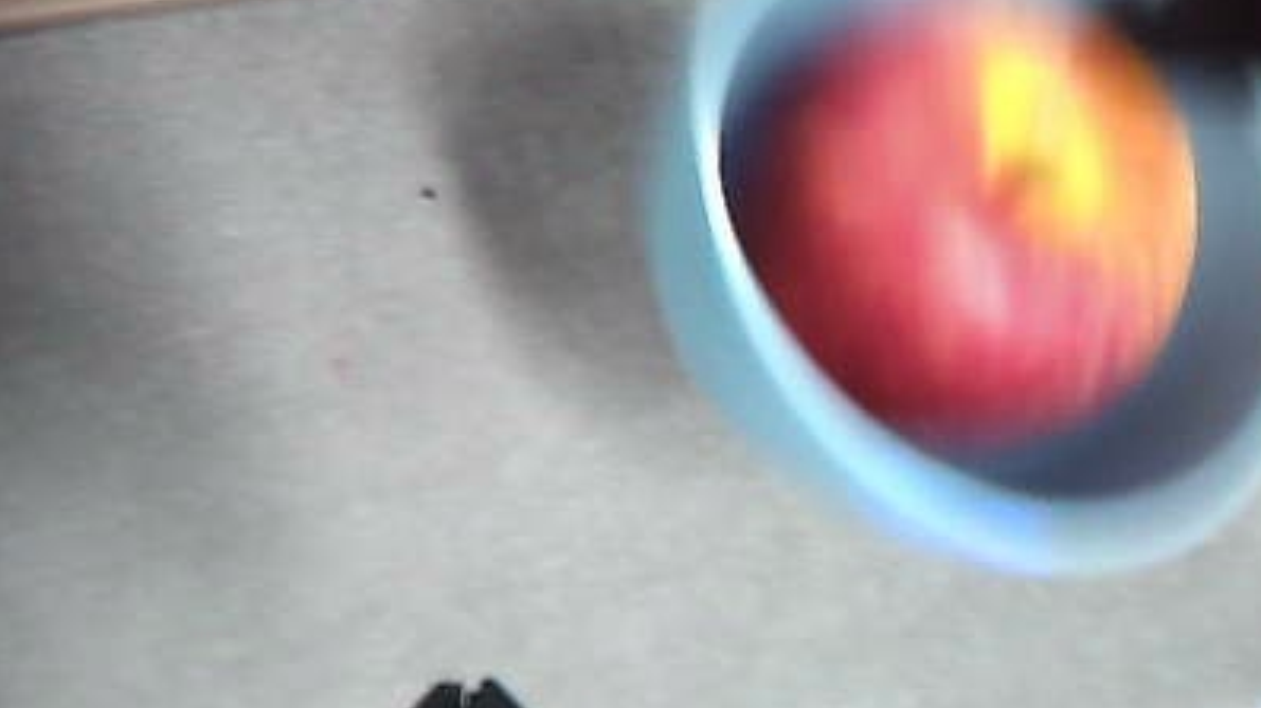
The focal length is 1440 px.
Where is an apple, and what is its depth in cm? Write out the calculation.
Location: (970, 217)
Opposite edges: (861, 19), (1095, 408)
Size in pixels = sqrt((1095 - 861)^2 + (408 - 19)^2) = 454 px
Actual size ≈ 8.9 cm
Distance from the camera = focal length * actual size / size in pixels = 1440 * 8.9 / 454 = 28.2 cm
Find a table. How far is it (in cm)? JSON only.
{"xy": [61, 496], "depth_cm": 30.1}
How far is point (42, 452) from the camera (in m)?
0.302
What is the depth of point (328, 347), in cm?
32.7
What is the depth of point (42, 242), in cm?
31.4
